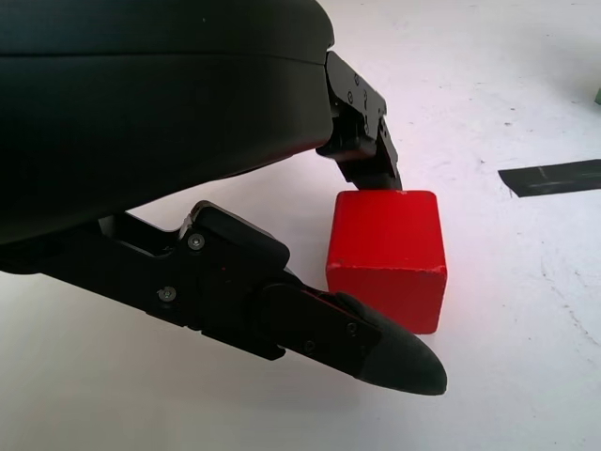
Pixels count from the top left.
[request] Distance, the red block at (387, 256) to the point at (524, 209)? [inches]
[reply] 4.8 in.
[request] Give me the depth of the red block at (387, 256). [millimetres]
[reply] 138 mm.
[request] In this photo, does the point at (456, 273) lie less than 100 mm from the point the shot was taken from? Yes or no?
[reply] No.
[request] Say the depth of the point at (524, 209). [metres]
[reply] 0.210 m.
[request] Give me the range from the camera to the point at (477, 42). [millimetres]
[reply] 326 mm.
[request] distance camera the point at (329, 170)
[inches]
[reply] 10.0 in.
